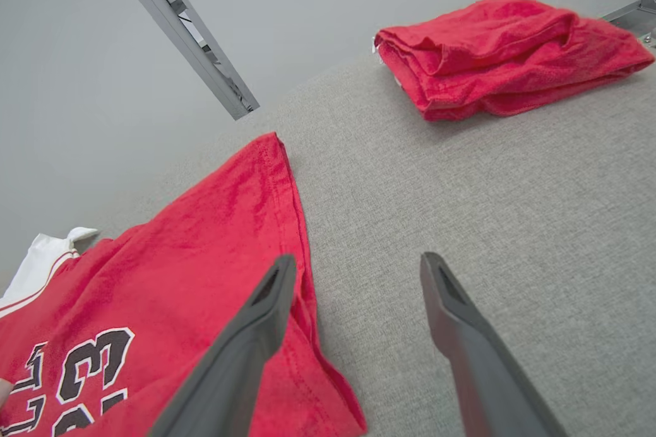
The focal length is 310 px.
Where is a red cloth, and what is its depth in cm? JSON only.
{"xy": [509, 54], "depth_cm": 20.4}
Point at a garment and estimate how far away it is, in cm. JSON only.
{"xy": [97, 350], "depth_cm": 21.8}
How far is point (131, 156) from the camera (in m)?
0.69
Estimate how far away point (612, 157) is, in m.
0.17
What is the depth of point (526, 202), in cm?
17.4
